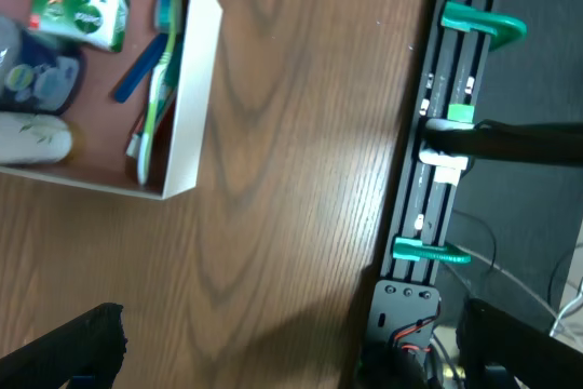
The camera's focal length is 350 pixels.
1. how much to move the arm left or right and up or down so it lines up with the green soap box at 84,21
left: 7.7 inches, then up: 3.0 inches
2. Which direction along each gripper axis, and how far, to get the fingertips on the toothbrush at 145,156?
left: 5.5 inches, then down: 1.9 inches, then forward: 10.4 inches
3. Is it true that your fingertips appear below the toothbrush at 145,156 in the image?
yes
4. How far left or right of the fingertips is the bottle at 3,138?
left: 8.7 inches
